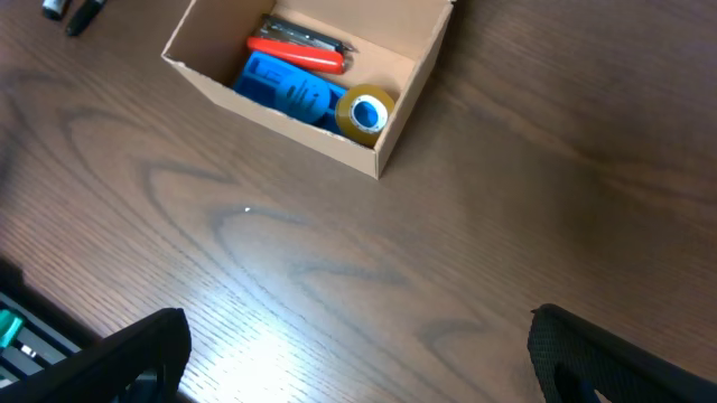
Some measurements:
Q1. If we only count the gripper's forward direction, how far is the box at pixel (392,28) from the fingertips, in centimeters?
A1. 30.1 cm

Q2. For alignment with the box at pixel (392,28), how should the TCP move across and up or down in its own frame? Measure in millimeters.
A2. 33 mm to the right, 76 mm up

